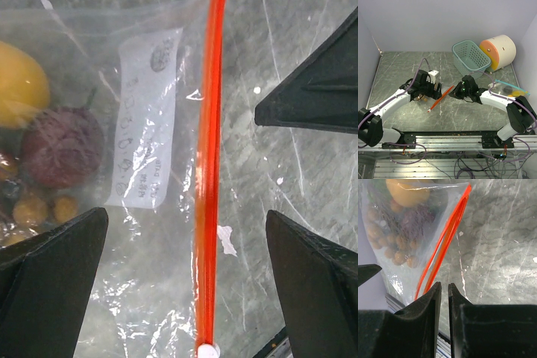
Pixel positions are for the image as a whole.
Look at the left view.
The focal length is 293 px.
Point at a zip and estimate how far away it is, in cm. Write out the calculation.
Location: (206, 186)
Endpoints: (195, 178), (218, 179)
Size in pixels = sqrt((218 - 195)**2 + (179 - 178)**2) = 23 px
Physical size ~ 1.6 cm
Distance = focal length * physical size / size in pixels = 293 * 1.6 / 23 = 20.4 cm
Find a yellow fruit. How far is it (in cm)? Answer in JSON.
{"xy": [4, 82], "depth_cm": 18.5}
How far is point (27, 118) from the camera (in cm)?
19.9
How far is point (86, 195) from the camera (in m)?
0.25
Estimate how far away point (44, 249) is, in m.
0.09
